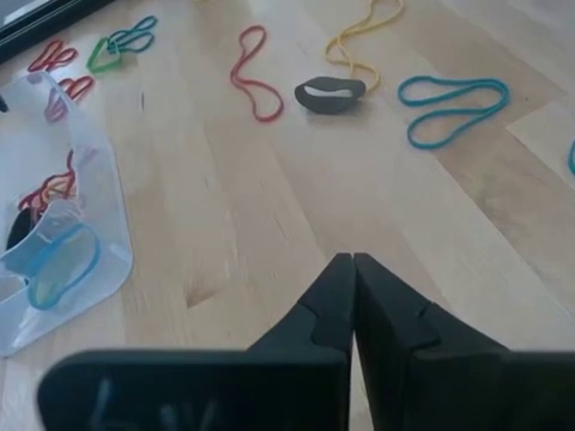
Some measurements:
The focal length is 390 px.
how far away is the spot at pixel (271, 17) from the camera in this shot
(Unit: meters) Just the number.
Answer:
0.414
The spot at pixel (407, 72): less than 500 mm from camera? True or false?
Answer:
true
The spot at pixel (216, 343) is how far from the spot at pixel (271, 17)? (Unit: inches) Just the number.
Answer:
13.3
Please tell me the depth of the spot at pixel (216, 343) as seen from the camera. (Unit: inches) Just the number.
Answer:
9.2
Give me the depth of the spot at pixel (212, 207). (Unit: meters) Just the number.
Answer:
0.294
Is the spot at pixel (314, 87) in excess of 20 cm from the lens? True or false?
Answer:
true
